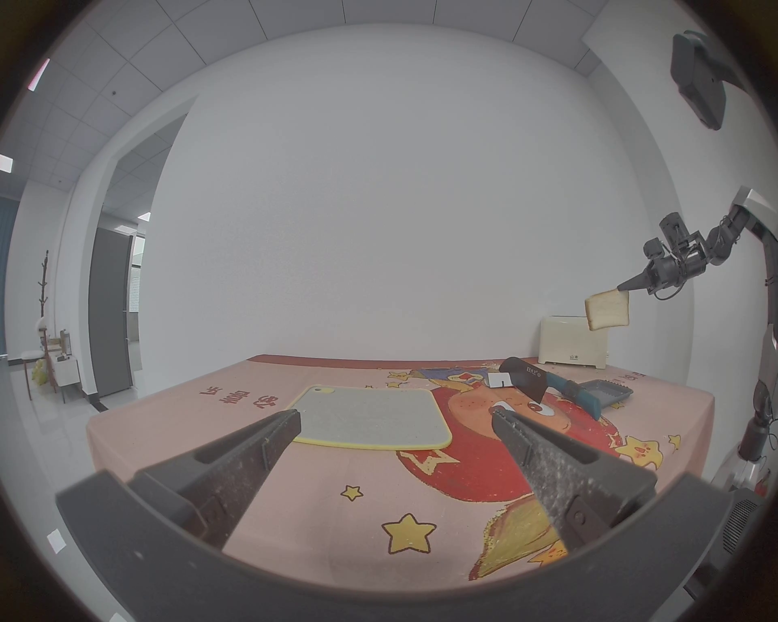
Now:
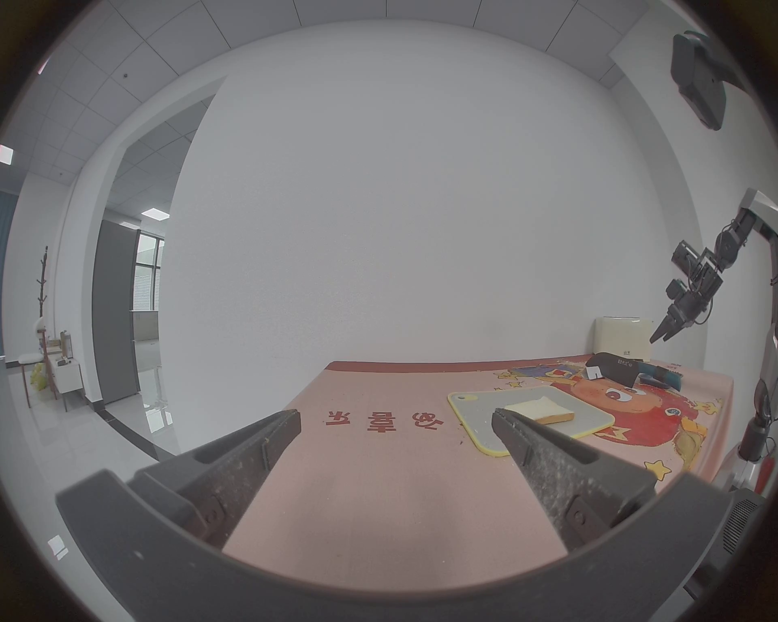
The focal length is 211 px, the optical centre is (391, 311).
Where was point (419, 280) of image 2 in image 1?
[333, 280]
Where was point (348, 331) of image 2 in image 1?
[272, 327]
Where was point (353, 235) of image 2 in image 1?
[278, 241]
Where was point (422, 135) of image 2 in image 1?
[348, 140]
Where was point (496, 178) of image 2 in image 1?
[420, 174]
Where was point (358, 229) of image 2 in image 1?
[282, 236]
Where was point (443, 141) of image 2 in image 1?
[367, 144]
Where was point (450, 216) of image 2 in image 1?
[366, 217]
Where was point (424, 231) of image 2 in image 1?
[339, 233]
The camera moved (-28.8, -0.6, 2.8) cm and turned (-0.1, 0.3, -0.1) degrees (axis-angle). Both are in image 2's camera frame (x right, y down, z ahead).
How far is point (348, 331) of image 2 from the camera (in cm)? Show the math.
In image 1: (272, 327)
Lens distortion: too large to triangulate
Depth by eye ≈ 65.5 cm
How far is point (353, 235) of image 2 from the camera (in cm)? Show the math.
In image 1: (278, 241)
Lens distortion: too large to triangulate
Depth by eye ≈ 65.1 cm
